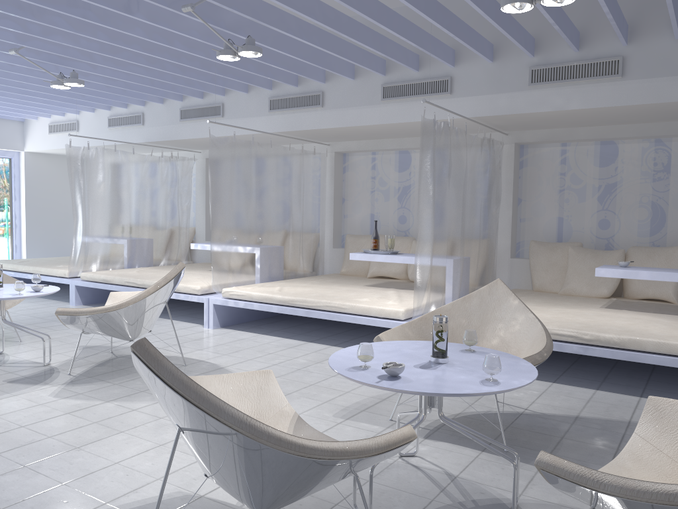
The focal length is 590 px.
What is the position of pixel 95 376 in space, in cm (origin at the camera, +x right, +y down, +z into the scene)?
(-165, 82, 397)

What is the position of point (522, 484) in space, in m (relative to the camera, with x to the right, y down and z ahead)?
(0.77, 0.97, 2.48)

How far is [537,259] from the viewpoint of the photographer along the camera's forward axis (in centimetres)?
582

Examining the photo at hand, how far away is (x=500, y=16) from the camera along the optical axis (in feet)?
13.5

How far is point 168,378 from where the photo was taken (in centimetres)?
162

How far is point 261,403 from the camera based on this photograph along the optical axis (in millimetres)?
2319

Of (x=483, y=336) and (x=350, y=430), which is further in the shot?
(x=483, y=336)

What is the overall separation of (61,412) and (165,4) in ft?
8.55

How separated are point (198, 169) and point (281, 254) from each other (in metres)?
2.61

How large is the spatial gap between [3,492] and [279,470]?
4.59 feet

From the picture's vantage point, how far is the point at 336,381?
156 inches

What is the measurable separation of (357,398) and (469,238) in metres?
2.25

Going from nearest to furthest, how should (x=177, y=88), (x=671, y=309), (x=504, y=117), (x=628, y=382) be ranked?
(x=628, y=382)
(x=671, y=309)
(x=504, y=117)
(x=177, y=88)

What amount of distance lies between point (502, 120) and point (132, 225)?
15.4ft

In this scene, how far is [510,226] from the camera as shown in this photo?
19.9ft

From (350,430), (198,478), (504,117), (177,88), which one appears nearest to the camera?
(198,478)

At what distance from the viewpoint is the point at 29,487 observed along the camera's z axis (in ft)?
7.78

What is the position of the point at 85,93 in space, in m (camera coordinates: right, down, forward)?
(-2.95, -1.87, 6.83)

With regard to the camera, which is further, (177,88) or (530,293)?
(177,88)

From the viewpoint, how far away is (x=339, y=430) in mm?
3061

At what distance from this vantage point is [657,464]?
1969 mm

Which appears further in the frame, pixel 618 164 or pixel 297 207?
pixel 297 207

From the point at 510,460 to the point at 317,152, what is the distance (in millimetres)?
5575
